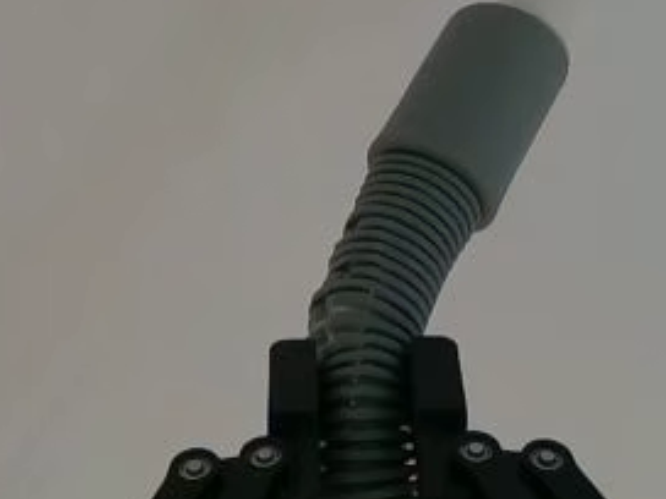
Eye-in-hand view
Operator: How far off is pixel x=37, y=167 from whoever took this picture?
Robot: approximately 0.389 m
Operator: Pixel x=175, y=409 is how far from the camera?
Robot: approximately 0.378 m
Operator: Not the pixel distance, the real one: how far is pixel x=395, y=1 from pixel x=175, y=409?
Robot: approximately 0.205 m
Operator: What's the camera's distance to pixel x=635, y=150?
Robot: approximately 0.429 m
